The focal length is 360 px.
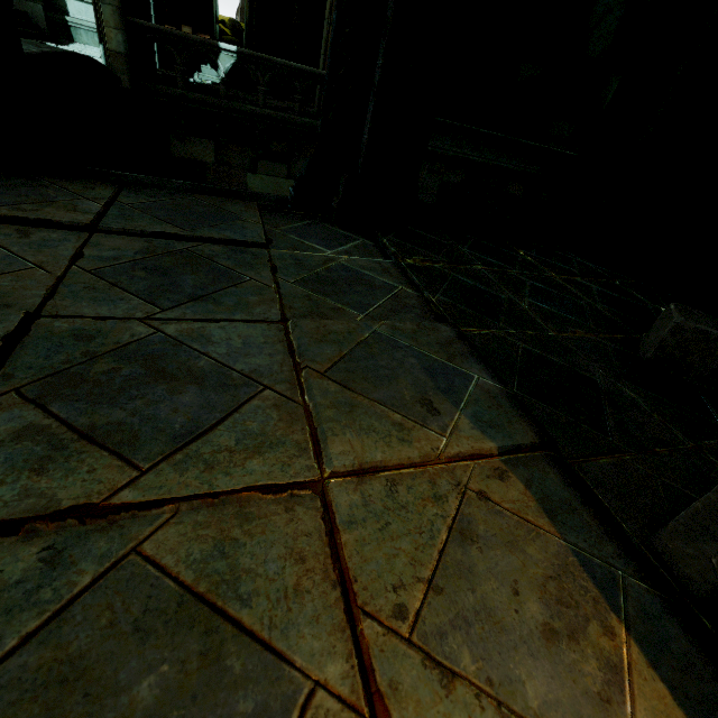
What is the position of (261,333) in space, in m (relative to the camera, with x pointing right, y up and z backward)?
(-0.45, 0.12, -1.67)

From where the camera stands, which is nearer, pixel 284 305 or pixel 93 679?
pixel 93 679

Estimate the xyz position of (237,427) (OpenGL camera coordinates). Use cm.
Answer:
(-41, -23, -122)

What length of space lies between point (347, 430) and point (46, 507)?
33.0 inches

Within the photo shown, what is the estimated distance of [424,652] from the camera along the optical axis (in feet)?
2.74

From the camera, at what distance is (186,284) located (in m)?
1.87

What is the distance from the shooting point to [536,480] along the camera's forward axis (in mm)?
1324

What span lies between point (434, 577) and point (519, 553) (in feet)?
0.98

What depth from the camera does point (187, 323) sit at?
161cm

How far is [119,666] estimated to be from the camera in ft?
2.39

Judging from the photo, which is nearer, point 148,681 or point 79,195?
point 148,681

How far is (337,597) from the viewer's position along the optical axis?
911mm

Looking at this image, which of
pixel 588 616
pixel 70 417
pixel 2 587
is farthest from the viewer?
pixel 70 417

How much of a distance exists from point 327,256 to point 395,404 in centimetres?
151

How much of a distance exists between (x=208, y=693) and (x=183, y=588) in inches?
8.5

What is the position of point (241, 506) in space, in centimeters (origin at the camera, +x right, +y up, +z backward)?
(-34, -43, -104)

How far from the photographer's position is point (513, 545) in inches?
43.2

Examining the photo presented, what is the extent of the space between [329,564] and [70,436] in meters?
0.85

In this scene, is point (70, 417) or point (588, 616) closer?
point (588, 616)

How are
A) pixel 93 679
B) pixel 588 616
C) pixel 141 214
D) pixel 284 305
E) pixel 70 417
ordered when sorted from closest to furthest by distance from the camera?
pixel 93 679, pixel 588 616, pixel 70 417, pixel 284 305, pixel 141 214

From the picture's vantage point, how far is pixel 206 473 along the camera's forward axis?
3.50 feet

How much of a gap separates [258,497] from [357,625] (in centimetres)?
42

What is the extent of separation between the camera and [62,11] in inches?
466
